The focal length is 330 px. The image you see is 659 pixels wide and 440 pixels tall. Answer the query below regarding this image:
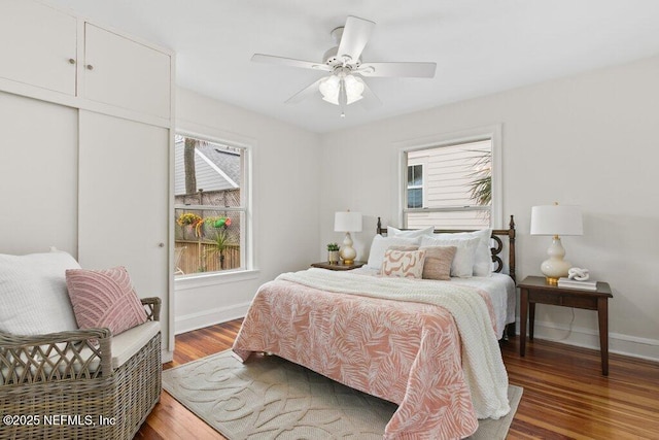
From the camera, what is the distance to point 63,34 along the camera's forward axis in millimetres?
2209

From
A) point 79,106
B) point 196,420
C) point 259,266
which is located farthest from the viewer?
point 259,266

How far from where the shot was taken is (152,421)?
194cm

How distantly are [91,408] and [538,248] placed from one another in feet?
12.1

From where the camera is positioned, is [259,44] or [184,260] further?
[184,260]

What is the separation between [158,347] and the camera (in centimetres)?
215

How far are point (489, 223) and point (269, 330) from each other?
2.66 metres

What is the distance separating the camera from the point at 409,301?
2.07 metres

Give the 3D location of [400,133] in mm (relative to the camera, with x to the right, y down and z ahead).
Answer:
(916, -1123, 4328)

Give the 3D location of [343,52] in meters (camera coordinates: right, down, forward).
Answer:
(0.09, -1.12, 2.23)

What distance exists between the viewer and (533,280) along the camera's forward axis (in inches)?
119

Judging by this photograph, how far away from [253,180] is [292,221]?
860mm

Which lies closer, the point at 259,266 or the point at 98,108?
the point at 98,108

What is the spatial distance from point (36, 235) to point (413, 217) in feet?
12.1

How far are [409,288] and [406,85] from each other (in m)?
2.12

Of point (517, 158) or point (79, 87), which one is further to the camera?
point (517, 158)

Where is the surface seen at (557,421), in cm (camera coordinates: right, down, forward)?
(131, 116, 192)

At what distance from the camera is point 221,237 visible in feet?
13.3

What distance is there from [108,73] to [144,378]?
2.12 meters

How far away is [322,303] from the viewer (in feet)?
7.48

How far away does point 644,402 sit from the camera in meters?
2.13

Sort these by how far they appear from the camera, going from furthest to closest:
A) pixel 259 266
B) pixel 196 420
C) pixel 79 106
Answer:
pixel 259 266 → pixel 79 106 → pixel 196 420

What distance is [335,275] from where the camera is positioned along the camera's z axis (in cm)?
295
